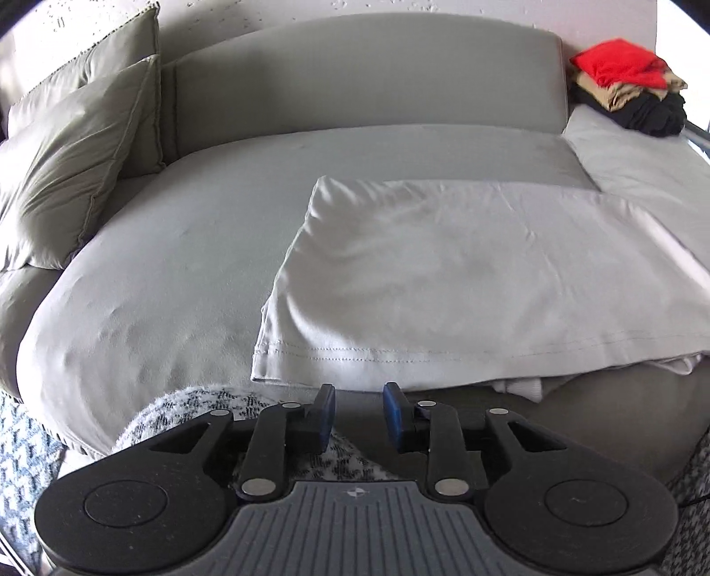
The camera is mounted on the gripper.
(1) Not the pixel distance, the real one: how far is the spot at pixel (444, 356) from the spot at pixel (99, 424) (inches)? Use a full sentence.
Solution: Between the spot at pixel (444, 356) and the spot at pixel (99, 424), the distance is 9.7 in.
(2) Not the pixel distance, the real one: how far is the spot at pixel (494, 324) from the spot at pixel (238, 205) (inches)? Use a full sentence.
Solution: Between the spot at pixel (494, 324) and the spot at pixel (238, 205), the distance is 12.6 in.
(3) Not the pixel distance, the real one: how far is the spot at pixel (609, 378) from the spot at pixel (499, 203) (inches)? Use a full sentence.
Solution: Between the spot at pixel (609, 378) and the spot at pixel (499, 203), the distance is 9.1 in.
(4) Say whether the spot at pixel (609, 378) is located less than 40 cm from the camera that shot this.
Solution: Yep
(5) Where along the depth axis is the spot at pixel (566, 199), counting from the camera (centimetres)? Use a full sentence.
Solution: The distance between the lens and the spot at pixel (566, 199) is 34.2 cm.
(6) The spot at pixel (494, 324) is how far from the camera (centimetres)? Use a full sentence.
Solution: Measured from the camera, the spot at pixel (494, 324) is 21.0 cm away.
